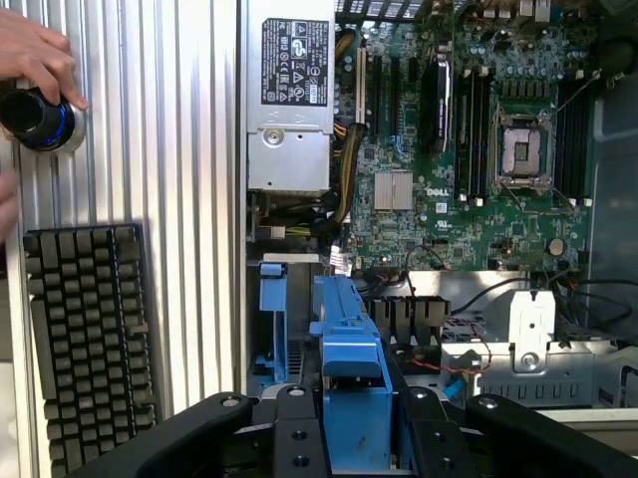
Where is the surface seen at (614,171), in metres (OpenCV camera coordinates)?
(0.337, -0.082, 0.442)

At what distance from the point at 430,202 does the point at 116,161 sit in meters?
0.37

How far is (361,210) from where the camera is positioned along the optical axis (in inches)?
18.06

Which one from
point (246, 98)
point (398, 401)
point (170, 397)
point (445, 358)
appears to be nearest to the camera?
point (398, 401)

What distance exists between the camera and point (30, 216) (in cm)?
45.5

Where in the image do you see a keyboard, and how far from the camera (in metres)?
(89, 340), 0.441 metres

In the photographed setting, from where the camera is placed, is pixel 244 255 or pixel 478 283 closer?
pixel 244 255

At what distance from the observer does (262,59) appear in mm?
294

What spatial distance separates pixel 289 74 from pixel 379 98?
6.85 inches

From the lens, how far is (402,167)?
1.502 ft

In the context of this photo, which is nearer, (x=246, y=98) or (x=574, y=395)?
(x=246, y=98)

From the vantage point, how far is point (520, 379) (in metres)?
0.40

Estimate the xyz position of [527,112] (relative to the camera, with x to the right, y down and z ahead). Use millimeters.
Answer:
(249, -157, 462)

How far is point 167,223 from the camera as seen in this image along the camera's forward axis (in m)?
0.47

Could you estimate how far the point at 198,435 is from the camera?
3.44 inches

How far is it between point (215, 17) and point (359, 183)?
10.11 inches

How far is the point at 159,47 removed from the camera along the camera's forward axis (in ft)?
1.48

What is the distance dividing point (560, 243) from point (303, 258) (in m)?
0.34

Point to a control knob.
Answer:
(35,118)
